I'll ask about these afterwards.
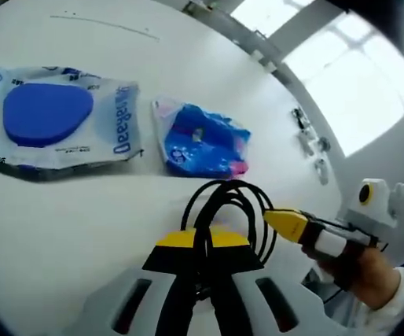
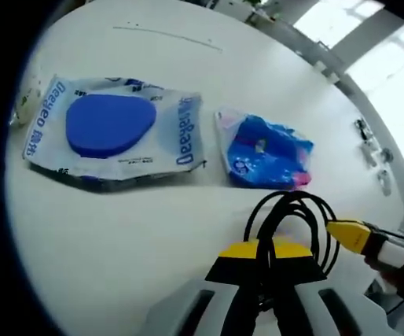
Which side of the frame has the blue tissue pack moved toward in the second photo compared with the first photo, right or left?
right

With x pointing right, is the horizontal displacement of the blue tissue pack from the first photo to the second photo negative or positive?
positive

